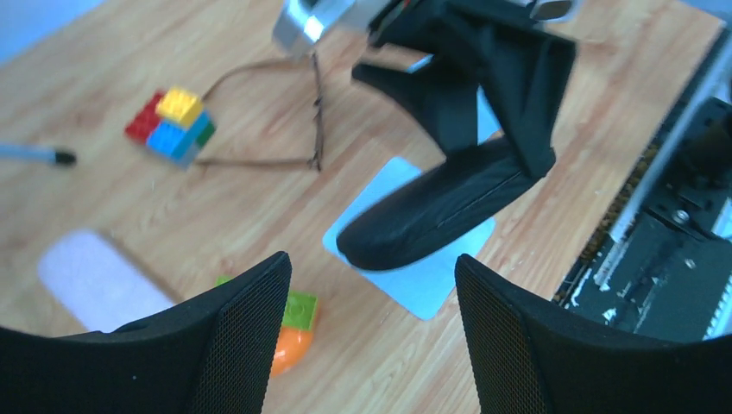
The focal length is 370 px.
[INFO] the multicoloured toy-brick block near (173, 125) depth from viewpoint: 397 millimeters
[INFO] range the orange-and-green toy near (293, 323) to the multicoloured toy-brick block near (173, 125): 249 millimeters
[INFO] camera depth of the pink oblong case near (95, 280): 335 millimeters
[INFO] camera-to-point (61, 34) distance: 503 millimeters
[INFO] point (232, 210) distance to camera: 404 millimeters
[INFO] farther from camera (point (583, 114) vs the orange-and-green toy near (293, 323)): point (583, 114)
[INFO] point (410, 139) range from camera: 442 millimeters
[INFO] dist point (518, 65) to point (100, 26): 574 millimeters
